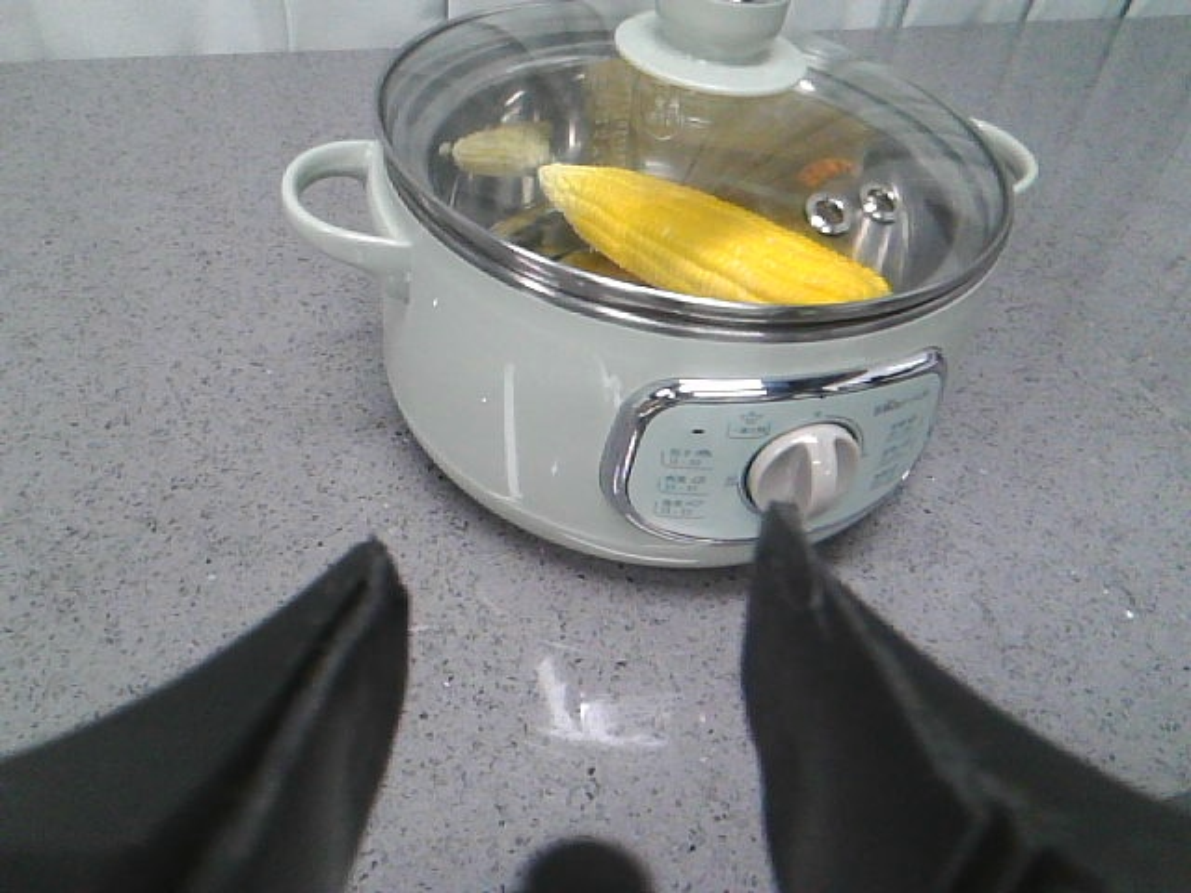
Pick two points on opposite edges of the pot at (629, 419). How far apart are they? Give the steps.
Physical size ≈ 23.4 cm
Edge pixels: (376, 97), (929, 430)
Size in the image = √((929 − 376)² + (430 − 97)²) = 646 px
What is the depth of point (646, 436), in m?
0.287
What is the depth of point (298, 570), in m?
0.353
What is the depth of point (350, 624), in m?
0.096
